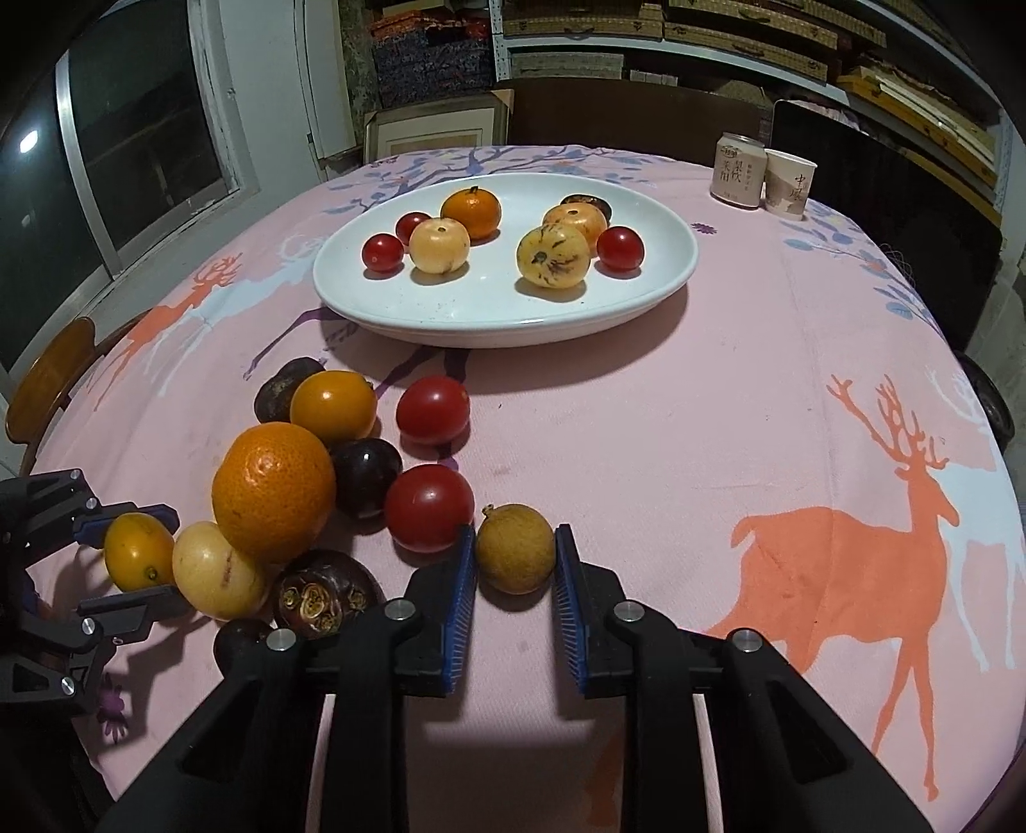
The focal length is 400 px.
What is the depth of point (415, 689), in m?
0.064
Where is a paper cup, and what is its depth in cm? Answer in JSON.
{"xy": [789, 183], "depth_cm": 31.2}
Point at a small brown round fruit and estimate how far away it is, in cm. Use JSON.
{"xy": [515, 556], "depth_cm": 11.0}
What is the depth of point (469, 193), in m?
0.250
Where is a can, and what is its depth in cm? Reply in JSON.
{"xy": [739, 167], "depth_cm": 32.3}
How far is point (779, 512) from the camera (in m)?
0.132
